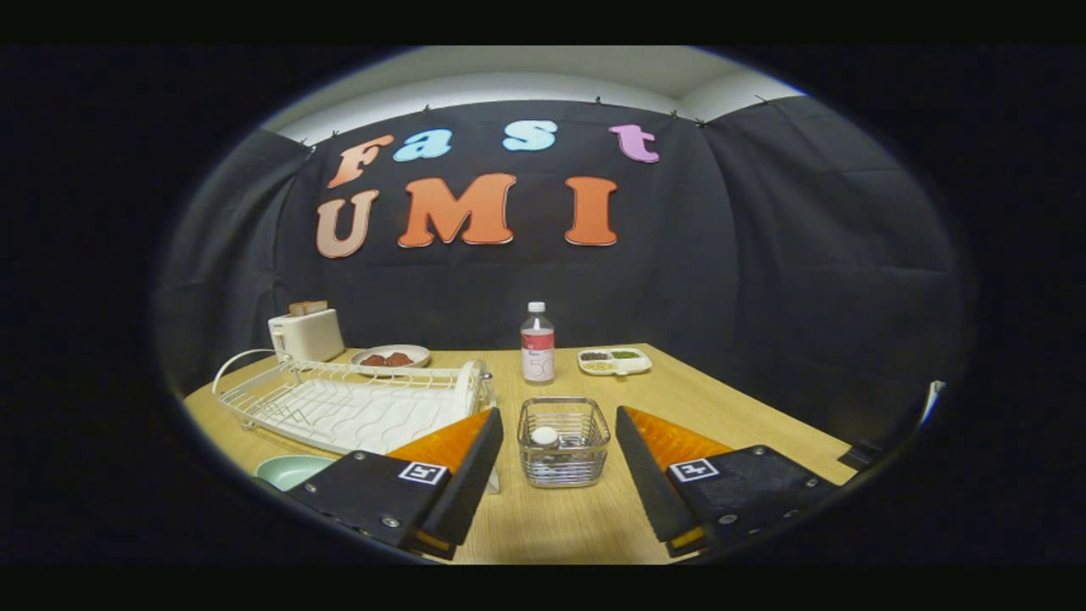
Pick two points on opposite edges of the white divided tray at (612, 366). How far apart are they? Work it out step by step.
Actual size ~ 15.9 cm
Edge pixels: (578, 361), (651, 361)
Size in pixels = 651 - 578 = 73 px
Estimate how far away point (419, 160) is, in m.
0.66
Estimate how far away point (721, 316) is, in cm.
79.2
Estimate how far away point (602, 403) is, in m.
0.42
